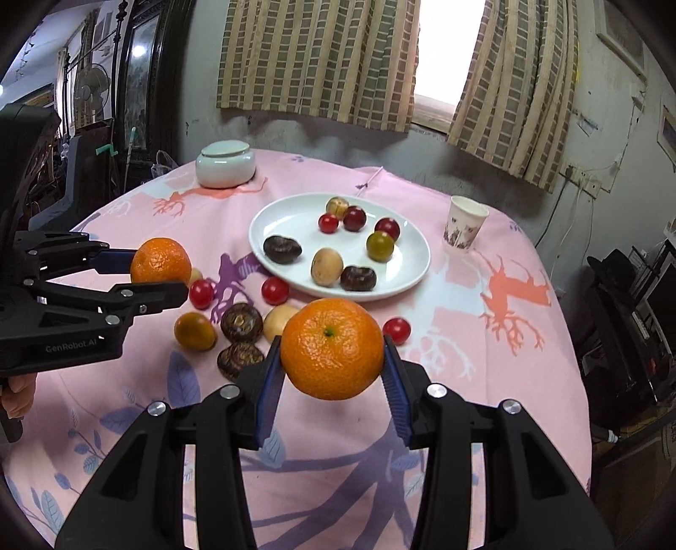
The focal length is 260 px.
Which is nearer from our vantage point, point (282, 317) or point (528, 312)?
point (282, 317)

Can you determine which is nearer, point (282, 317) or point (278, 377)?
point (278, 377)

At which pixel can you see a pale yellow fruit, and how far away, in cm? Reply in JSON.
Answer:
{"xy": [277, 322], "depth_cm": 23.6}

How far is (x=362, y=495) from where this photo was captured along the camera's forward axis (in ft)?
0.482

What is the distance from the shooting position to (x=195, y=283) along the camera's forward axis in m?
0.259

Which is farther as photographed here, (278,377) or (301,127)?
(301,127)

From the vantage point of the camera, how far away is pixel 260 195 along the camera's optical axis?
482 mm

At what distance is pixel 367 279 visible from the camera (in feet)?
0.955

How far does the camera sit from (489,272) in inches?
14.84

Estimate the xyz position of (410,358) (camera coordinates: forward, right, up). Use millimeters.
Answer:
(254, 79, -85)

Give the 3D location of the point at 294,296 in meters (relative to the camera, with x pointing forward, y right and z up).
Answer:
(0.296, -0.046, -0.024)

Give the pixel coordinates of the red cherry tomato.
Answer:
(397,331)

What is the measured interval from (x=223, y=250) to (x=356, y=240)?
198 millimetres

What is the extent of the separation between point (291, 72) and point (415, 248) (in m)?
1.017

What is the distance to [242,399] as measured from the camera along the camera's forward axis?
71 mm

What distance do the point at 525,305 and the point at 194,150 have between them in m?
1.674

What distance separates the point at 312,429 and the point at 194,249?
28.5cm

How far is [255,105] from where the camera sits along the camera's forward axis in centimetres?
93.8

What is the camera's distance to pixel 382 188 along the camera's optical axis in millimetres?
543
